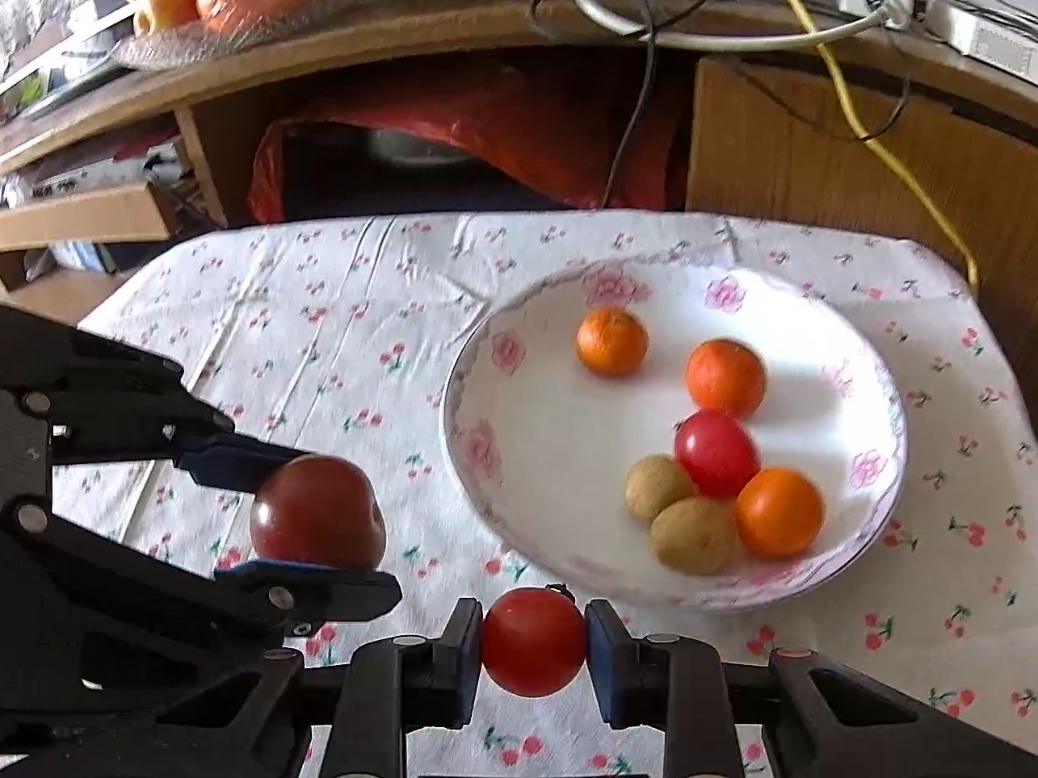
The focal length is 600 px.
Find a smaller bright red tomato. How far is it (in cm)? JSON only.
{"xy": [716, 451], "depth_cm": 20.9}
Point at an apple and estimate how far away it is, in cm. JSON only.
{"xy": [316, 510], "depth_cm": 15.7}
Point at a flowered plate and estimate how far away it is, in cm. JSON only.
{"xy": [544, 441], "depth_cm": 24.8}
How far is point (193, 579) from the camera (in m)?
0.112
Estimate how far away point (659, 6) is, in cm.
25.6
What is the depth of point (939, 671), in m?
0.174
